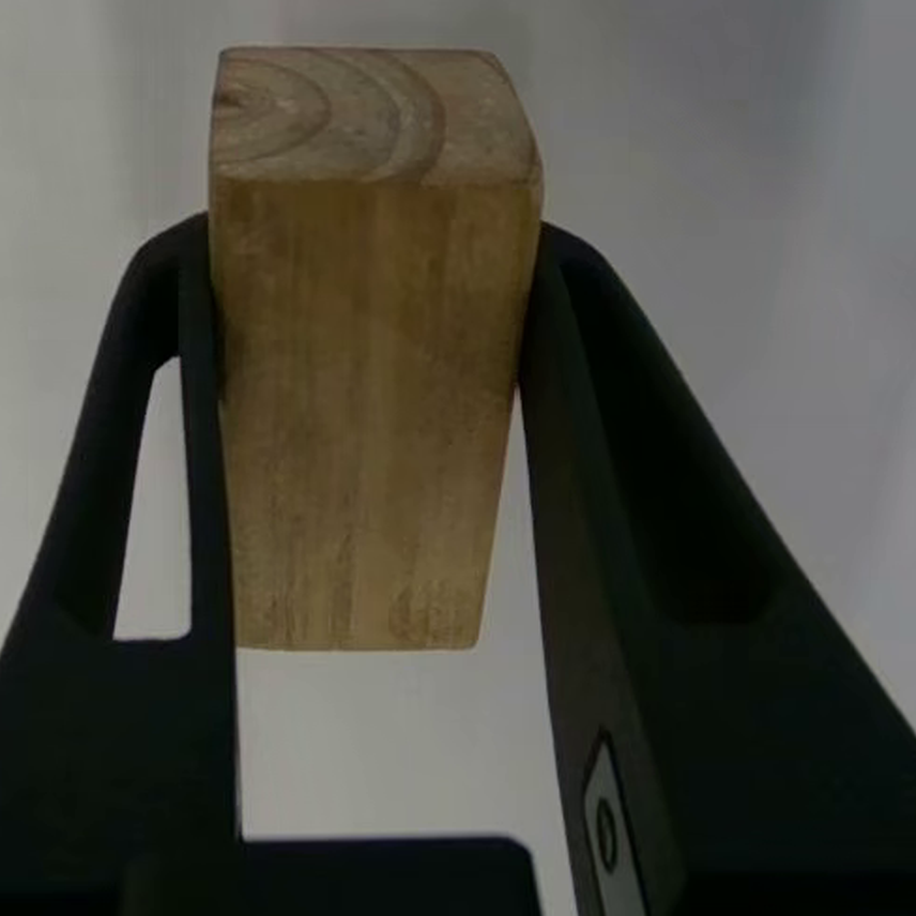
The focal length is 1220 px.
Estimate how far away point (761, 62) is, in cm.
15.3
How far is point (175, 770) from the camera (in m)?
0.07
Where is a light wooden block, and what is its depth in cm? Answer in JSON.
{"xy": [368, 370], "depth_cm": 11.2}
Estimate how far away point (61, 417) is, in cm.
19.1
